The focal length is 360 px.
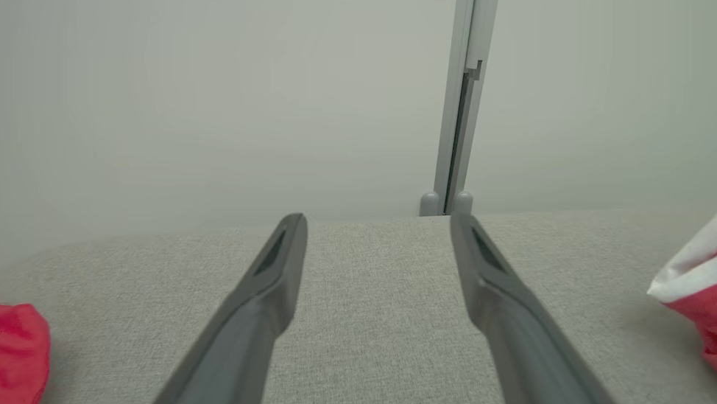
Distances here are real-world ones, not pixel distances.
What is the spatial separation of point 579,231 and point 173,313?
15.98 inches

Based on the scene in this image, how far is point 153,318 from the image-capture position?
28.3 centimetres

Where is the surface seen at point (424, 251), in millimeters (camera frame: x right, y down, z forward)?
(66, 49, 356)

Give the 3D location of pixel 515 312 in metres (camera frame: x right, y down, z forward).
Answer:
(0.031, 0.022, 0.069)

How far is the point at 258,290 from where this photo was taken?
0.079 meters

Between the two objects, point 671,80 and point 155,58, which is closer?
point 155,58

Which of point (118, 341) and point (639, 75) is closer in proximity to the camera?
point (118, 341)

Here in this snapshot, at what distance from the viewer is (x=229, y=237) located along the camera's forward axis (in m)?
0.401

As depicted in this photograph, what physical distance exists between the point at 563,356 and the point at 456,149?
70.4 centimetres

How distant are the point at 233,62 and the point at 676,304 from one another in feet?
2.093

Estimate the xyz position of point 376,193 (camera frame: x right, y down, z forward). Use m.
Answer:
(0.038, -0.018, 0.746)

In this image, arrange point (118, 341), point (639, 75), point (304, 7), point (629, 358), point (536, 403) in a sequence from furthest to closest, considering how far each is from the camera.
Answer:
point (639, 75)
point (304, 7)
point (118, 341)
point (629, 358)
point (536, 403)

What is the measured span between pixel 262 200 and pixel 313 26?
33.8cm

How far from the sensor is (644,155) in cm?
74.6

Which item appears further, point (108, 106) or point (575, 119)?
point (575, 119)

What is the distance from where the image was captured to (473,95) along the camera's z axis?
26.03 inches

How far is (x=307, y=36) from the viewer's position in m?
0.593

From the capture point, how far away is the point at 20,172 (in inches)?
26.10

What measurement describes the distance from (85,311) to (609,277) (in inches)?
17.26

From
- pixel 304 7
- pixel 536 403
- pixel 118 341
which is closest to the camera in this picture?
pixel 536 403

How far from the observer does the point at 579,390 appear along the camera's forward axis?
5.4cm

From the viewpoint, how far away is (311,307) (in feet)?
0.939

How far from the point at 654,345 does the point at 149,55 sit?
0.727 metres
